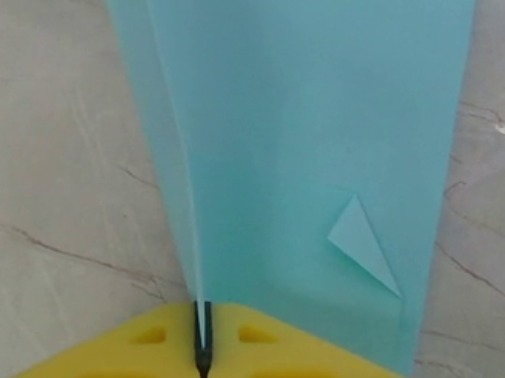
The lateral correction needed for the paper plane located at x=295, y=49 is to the right.
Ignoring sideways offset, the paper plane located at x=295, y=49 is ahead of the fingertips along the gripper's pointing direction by 0.042 meters.
